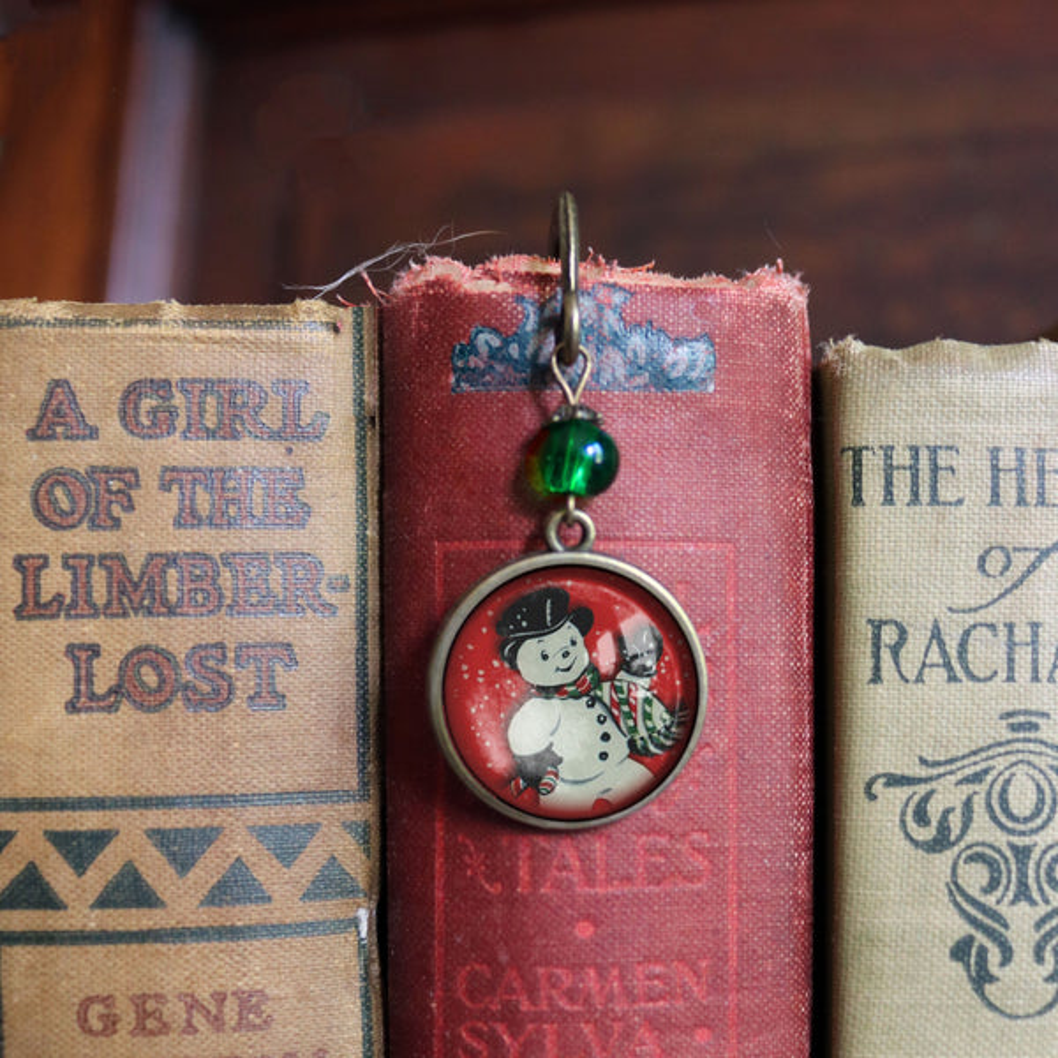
Q1. How far into the scene is the green glass bead near 572,457, counting from the camera (cm)?
A1. 13.2

Q2. Would the book hook bookmark near 566,637 go between two walls 4 cm apart?
A2. Yes

Q3. Work out how far the book hook bookmark near 566,637 is from the camera's viewpoint. (in cm)
A3. 13.4

Q4. How far off is the green glass bead near 572,457 from the book hook bookmark near 566,637 (cm)?
A4. 1.6

